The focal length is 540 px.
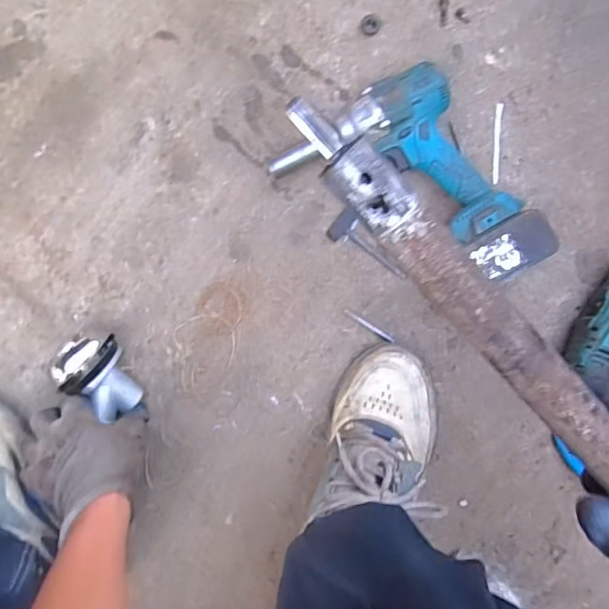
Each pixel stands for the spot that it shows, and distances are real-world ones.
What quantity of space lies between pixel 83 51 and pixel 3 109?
4.18 inches

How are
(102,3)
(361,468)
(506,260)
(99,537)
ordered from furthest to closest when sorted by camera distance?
(102,3) → (506,260) → (361,468) → (99,537)

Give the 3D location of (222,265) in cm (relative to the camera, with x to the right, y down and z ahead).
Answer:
(-9.1, -4.3, 60.0)

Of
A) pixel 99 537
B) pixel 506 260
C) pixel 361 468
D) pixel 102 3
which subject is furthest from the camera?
pixel 102 3

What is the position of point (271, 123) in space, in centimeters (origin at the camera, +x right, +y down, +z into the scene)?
(-3.7, -20.3, 60.2)

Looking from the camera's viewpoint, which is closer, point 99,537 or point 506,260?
point 99,537

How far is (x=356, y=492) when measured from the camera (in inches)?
18.16

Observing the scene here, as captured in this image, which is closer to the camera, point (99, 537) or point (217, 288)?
point (99, 537)

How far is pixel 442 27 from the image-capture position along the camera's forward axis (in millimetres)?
609

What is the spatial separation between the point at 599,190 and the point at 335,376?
14.04 inches

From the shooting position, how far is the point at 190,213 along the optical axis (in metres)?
0.596

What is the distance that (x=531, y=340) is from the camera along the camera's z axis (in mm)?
239

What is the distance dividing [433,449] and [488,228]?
0.239 metres

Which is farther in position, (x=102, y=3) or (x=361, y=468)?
(x=102, y=3)

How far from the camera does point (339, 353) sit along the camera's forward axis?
59.3cm

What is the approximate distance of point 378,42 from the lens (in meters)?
0.605

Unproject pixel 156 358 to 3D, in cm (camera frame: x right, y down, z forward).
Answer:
(-16.2, 5.8, 59.7)

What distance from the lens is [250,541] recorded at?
0.588 metres

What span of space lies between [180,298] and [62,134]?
0.718 ft

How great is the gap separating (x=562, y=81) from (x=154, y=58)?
0.460 meters

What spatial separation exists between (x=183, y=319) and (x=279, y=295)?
10.8 centimetres

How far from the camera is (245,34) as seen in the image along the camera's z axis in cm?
59.9

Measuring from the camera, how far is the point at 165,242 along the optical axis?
594mm
